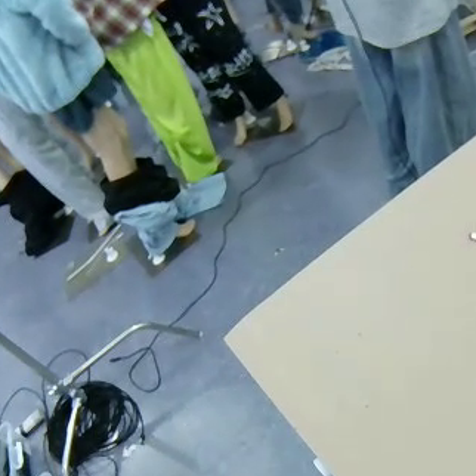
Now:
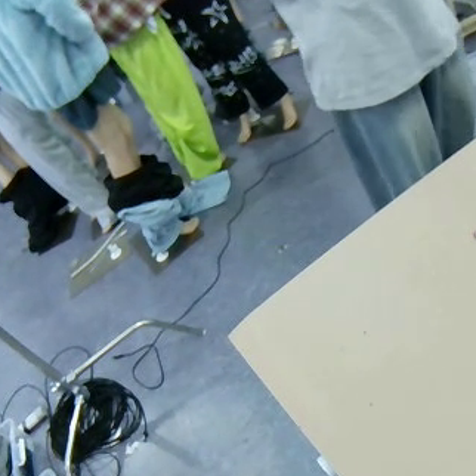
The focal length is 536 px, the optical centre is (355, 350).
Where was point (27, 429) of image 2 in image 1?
[24, 432]
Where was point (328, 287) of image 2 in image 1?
[324, 289]
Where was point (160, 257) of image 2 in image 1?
[156, 260]
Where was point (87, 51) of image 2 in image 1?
[83, 53]
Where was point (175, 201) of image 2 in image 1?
[171, 204]
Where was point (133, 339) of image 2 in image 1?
[130, 342]
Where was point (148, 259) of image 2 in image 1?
[144, 262]
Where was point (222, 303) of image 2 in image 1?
[219, 306]
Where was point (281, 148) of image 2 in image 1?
[277, 150]
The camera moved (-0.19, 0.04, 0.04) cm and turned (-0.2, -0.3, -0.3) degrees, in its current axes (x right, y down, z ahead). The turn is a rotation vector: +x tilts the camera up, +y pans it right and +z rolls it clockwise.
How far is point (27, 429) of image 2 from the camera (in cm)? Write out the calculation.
In image 1: (24, 432)
Lens distortion: too large to triangulate
Depth ≈ 197.6 cm
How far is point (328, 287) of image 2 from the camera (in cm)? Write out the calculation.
In image 1: (324, 289)
Lens distortion: small
Without the rotation = (324, 289) rotated by (0.2, 0.3, 0.3) degrees = (327, 287)
Disparity in x = 327 - 328 = -1 px, too small to triangulate
Depth ≈ 67.6 cm
